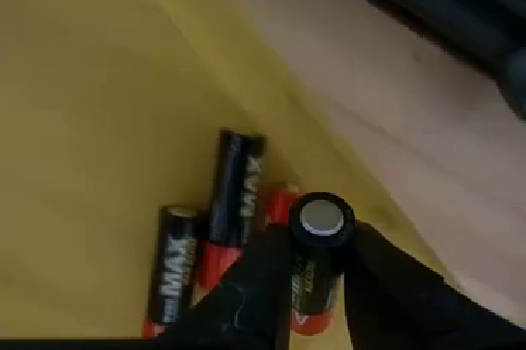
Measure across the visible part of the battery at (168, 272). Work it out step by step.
Actual span ≈ 1.3 cm
Edge pixels: (152, 270), (193, 276)
Span in the image = √((193 − 152)² + (276 − 270)²) = 41 px
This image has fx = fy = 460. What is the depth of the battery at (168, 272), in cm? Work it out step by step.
Depth = focal length × actual span / span in the image = 460 × 1.3 / 41 = 14.6 cm
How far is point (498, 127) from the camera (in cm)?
15.8
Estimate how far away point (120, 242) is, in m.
0.150
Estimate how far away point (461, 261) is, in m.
0.166
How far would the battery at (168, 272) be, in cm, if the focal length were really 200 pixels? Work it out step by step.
Depth = focal length × actual span / span in the image = 200 × 1.3 / 41 = 6.3 cm
